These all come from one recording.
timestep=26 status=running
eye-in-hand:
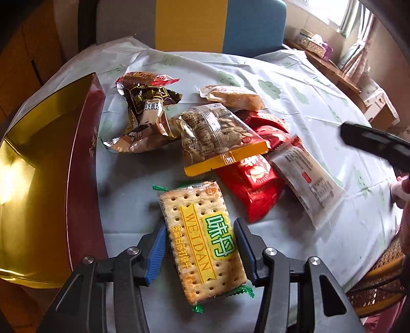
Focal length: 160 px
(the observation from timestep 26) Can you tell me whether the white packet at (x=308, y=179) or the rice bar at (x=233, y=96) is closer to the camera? I'd say the white packet.
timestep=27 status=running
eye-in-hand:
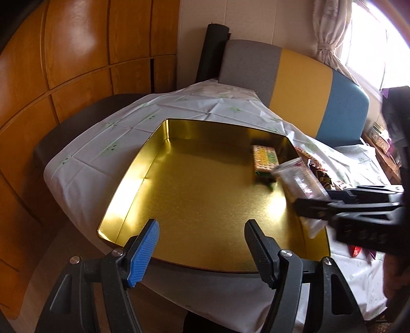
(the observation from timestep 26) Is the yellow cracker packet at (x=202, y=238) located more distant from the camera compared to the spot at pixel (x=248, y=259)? yes
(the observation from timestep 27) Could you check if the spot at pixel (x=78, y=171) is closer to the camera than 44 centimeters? yes
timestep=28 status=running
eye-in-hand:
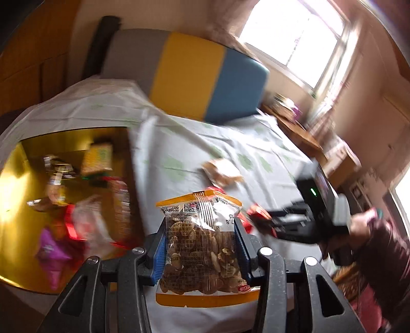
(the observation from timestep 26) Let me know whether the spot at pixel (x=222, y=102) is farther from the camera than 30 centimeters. no
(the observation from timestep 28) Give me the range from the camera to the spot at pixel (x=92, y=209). I'd estimate 17.0 centimeters.
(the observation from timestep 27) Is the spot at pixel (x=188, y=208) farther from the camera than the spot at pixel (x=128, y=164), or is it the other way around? Farther: the spot at pixel (x=128, y=164)
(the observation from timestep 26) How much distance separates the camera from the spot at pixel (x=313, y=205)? I'd say 12.2 centimeters.
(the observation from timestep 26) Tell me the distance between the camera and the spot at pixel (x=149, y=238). Around 9.0 centimeters.
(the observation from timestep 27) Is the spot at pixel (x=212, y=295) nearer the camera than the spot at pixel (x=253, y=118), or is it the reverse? The spot at pixel (x=212, y=295), I think.
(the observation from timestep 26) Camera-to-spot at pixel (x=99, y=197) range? Roughly 13.5 centimeters.
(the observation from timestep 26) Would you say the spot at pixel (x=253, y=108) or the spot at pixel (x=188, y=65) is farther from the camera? The spot at pixel (x=188, y=65), I'd say.
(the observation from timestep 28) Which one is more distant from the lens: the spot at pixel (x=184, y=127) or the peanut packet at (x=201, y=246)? Probably the spot at pixel (x=184, y=127).
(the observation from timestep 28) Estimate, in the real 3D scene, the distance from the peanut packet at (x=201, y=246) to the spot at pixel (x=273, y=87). The distance is about 156.2 centimeters.
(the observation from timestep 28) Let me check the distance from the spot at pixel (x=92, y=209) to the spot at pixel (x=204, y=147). Just about 29.9 centimeters.
